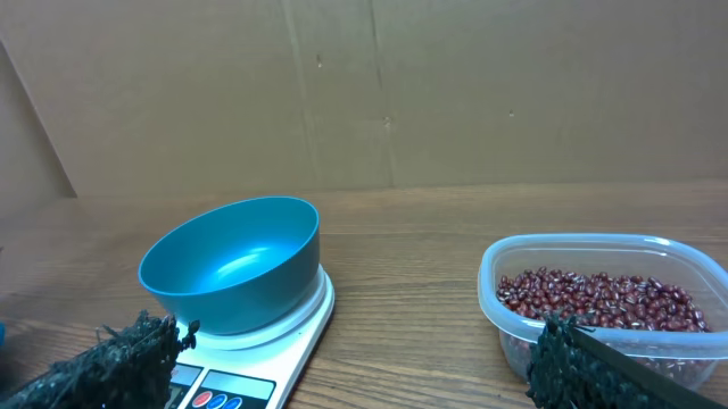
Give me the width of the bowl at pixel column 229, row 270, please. About 5.4in.
